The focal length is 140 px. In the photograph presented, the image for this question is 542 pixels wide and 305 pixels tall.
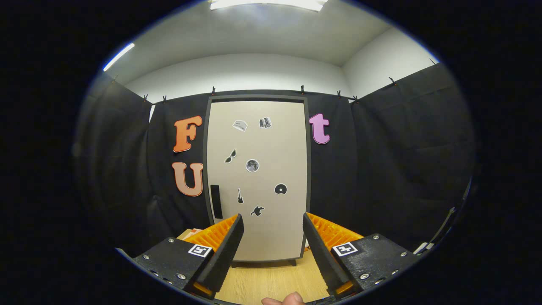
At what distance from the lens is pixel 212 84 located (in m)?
1.287

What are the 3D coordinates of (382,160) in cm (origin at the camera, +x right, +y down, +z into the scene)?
(85.9, 2.1, 86.3)

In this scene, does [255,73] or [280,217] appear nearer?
[280,217]

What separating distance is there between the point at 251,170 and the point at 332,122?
3.258 ft

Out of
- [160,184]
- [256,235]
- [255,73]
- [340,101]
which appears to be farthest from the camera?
[255,73]

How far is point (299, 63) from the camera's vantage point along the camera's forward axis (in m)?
1.504

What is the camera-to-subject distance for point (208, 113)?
1.420 feet

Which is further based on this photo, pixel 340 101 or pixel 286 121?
pixel 340 101

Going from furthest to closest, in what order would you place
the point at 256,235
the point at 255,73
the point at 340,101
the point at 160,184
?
the point at 255,73
the point at 340,101
the point at 160,184
the point at 256,235

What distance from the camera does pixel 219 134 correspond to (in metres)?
0.433

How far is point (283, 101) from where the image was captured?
0.468 m

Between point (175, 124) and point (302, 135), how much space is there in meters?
1.038

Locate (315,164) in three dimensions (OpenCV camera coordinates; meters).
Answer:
(0.324, 0.056, 1.076)

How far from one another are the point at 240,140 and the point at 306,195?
30.9 cm

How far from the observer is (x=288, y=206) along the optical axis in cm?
45.0

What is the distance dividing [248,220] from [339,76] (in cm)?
229.0

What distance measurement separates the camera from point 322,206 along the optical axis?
3.481 feet

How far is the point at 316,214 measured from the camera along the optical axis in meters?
1.053

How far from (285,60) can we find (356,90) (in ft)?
3.595

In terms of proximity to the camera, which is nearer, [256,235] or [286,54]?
[256,235]

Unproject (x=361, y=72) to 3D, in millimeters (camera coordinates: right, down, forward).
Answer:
(1192, -1347, 1247)

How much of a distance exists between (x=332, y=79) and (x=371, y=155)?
138.9 centimetres

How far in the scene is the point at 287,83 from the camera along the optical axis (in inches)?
57.21
